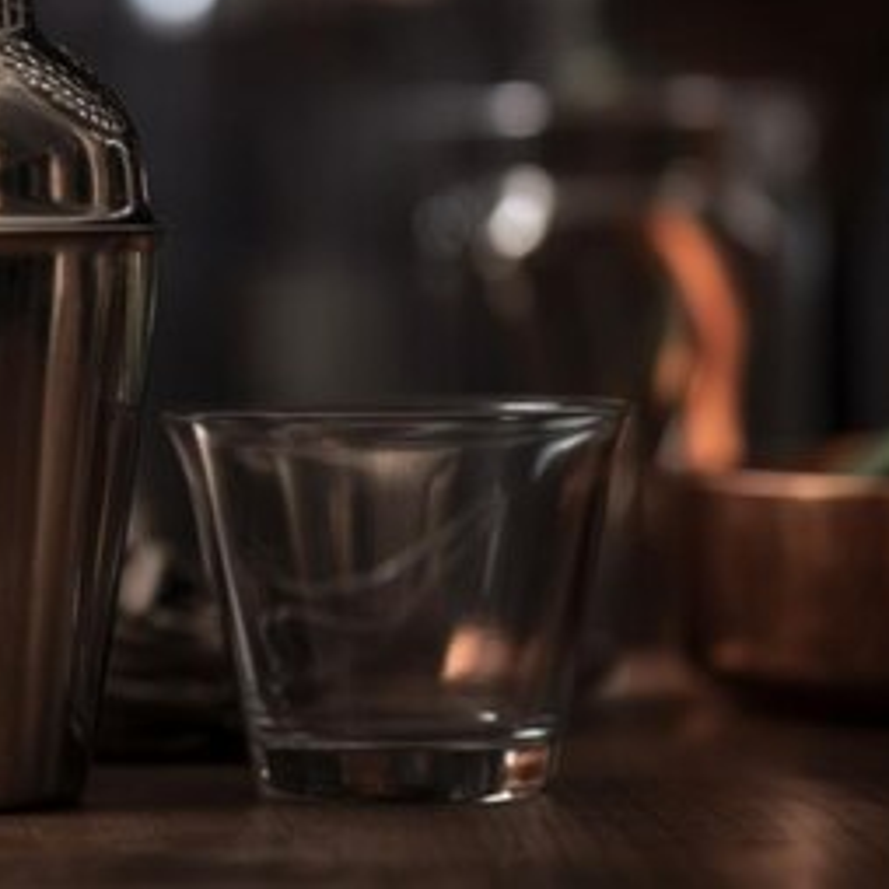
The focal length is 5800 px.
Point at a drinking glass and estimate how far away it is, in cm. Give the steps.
Position in the image: (404, 586)
Endpoints: (397, 796), (407, 411)
Span in pixels = sqrt((407 - 397)^2 + (796 - 411)^2) = 385 px
Physical span: about 8.0 cm
Distance = focal length * physical span / span in pixels = 5800 * 8.0 / 385 = 120.5 cm
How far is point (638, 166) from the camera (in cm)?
166.0
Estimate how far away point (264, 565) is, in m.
1.216
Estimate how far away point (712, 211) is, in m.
1.634
